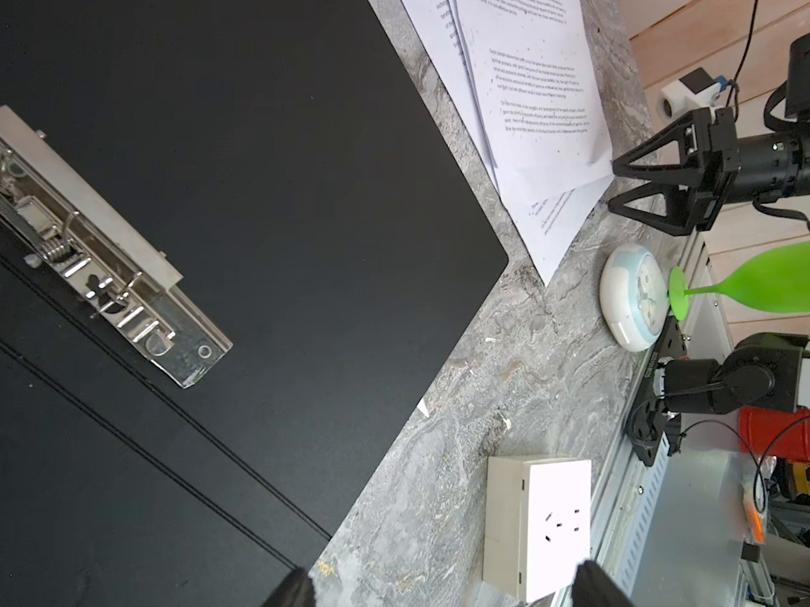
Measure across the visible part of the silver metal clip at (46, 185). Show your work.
True size ≈ 3.1 cm
Edges: (7, 224), (68, 164)
Size in the image = √((68 − 7)² + (224 − 164)²) = 86 px
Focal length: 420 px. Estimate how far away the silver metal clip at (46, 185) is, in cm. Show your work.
Depth = focal length × true size ÷ size in the image = 420 × 3.1 ÷ 86 = 15.1 cm
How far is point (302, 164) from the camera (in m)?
0.228
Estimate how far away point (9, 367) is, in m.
0.150
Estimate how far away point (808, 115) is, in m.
0.375
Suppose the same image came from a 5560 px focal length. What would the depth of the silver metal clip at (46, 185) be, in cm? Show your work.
Depth = focal length × true size ÷ size in the image = 5560 × 3.1 ÷ 86 = 200.4 cm
